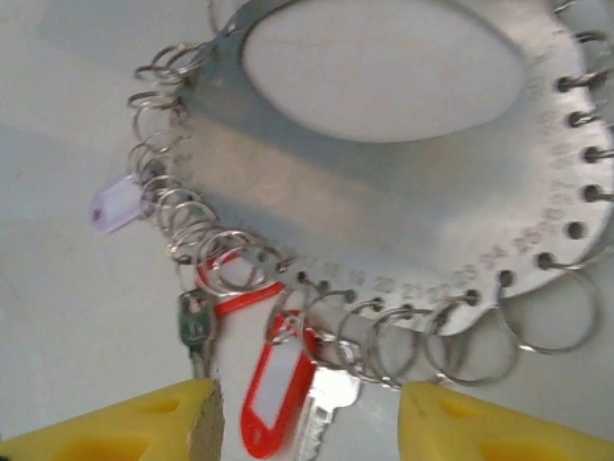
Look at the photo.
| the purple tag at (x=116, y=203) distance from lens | 24 centimetres |
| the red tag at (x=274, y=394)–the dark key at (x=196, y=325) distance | 4 centimetres |
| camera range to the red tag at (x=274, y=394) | 17 centimetres |
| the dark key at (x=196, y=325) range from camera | 19 centimetres |
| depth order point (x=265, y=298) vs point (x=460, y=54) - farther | point (x=265, y=298) |
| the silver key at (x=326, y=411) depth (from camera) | 16 centimetres |
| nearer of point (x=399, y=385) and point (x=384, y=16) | point (x=399, y=385) |
